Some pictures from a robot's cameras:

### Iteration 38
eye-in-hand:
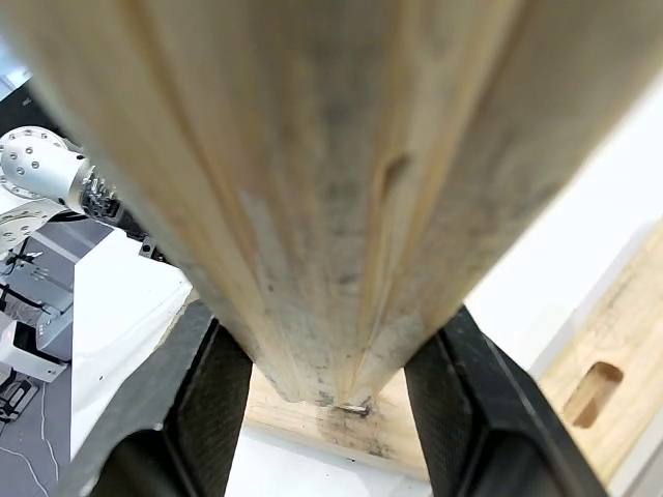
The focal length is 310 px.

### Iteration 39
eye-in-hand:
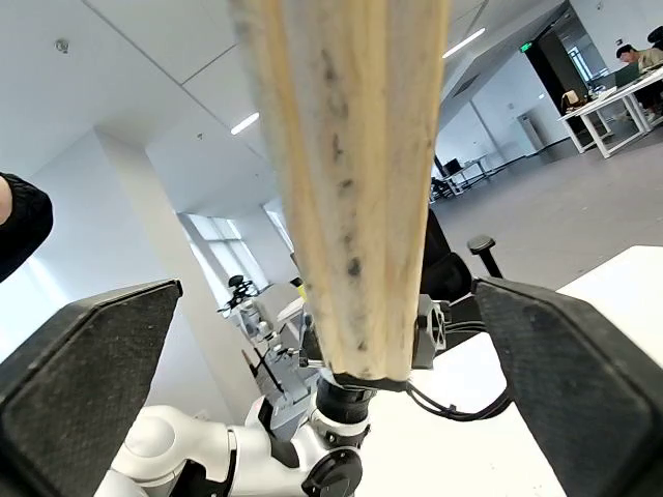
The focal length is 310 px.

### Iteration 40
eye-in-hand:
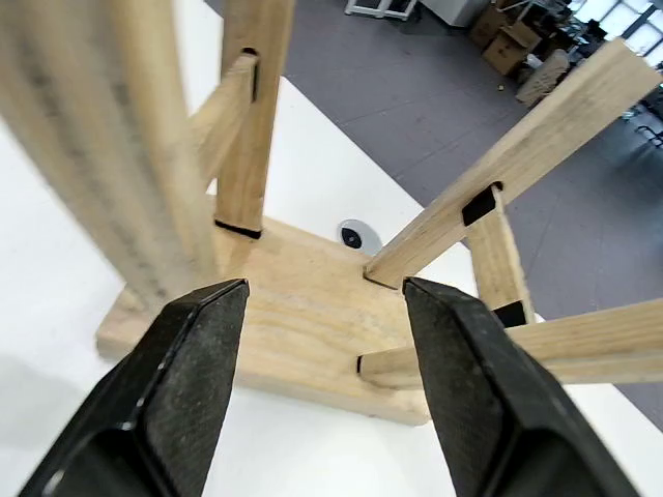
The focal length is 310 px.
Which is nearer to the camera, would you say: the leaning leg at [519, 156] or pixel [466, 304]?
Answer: pixel [466, 304]
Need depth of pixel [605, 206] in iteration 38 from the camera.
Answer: 189 mm
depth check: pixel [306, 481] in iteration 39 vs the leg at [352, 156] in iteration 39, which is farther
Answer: pixel [306, 481] in iteration 39
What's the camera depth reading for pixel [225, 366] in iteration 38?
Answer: 68 mm
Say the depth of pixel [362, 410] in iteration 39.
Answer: 294 mm
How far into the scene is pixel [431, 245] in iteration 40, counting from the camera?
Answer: 239 mm
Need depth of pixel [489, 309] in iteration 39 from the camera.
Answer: 85 mm
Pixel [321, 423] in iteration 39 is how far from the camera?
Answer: 300 mm
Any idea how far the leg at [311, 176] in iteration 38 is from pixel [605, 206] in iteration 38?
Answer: 227 mm
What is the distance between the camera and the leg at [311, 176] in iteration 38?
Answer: 40 mm
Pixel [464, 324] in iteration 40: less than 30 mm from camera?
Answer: no
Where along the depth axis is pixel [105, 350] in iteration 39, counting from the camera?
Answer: 66 mm
